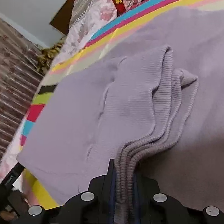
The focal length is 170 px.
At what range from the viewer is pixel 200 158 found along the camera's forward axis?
0.358ft

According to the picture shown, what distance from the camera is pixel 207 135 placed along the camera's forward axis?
0.113m

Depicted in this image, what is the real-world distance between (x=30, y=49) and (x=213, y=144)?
265.2 cm

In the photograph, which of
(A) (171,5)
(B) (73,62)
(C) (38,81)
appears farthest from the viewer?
(C) (38,81)

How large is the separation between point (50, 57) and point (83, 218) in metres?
2.204

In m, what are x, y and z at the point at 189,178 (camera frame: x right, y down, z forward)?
(0.057, 0.048, 0.107)

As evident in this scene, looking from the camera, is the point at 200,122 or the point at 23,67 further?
the point at 23,67

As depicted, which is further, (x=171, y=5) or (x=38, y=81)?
(x=38, y=81)

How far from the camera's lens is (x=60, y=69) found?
2.261 feet

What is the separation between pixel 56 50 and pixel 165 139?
2.196 m

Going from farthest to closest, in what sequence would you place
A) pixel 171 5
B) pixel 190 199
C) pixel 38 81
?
pixel 38 81 → pixel 171 5 → pixel 190 199

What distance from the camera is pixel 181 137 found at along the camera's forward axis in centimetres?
12.6

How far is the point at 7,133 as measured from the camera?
1.785m

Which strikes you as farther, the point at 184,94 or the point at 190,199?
the point at 184,94

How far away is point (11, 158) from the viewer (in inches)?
33.08

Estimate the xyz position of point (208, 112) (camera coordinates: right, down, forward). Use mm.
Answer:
(77, 0, 120)

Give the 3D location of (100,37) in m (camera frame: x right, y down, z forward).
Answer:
(-0.039, -0.242, 0.509)

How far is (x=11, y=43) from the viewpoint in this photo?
1.995 meters

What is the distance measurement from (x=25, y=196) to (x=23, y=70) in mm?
2178

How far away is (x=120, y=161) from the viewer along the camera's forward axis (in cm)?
11.4

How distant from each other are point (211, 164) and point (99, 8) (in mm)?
1306

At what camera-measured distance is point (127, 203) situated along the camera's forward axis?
3.94 inches

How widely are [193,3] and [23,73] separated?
7.608 ft
